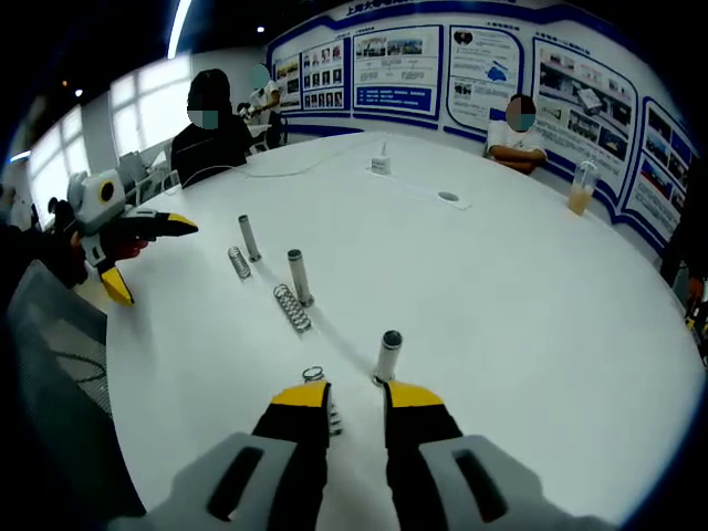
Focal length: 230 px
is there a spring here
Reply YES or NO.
YES
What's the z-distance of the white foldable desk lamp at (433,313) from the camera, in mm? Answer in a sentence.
I don't see any white foldable desk lamp in this image.
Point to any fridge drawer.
I can't tell, because I don't see any fridge drawer.
